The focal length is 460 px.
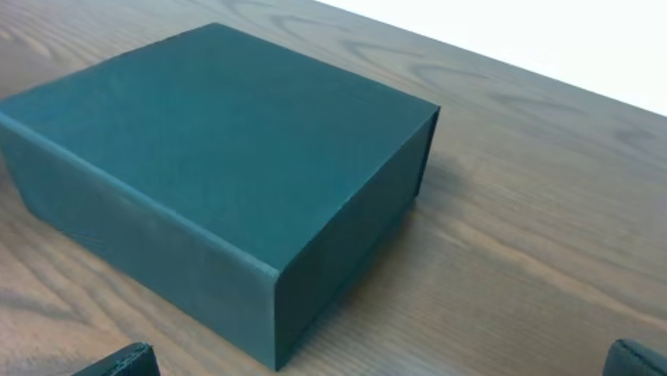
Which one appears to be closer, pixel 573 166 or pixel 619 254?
pixel 619 254

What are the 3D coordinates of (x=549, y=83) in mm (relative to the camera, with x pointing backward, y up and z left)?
(-543, 128, -265)

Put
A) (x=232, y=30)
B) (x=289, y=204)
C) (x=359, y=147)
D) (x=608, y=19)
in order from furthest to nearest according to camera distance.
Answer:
(x=608, y=19), (x=232, y=30), (x=359, y=147), (x=289, y=204)

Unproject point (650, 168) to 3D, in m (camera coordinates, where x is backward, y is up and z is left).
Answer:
(-0.422, 0.020, -0.313)

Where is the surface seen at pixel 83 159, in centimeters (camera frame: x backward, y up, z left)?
(-24.0, 1.4, 12.4)

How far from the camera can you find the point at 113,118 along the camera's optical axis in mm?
268

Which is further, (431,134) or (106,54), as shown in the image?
(106,54)

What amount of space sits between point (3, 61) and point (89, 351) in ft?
1.18

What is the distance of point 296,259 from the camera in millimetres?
202

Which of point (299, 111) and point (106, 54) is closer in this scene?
point (299, 111)

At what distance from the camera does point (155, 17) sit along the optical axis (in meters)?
0.59

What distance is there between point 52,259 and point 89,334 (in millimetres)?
65

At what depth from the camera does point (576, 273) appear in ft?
1.02

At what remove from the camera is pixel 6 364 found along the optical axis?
0.793 ft

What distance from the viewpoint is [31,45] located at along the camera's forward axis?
502mm

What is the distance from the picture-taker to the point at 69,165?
0.24m

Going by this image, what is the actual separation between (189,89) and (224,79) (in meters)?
0.03

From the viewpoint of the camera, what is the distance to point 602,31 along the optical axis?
511 mm

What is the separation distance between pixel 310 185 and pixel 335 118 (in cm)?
6.6

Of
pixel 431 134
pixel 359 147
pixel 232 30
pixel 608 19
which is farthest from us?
pixel 608 19

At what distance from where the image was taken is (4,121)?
26.1 cm

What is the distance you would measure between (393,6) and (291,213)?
502mm

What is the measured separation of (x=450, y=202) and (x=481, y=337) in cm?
12.4
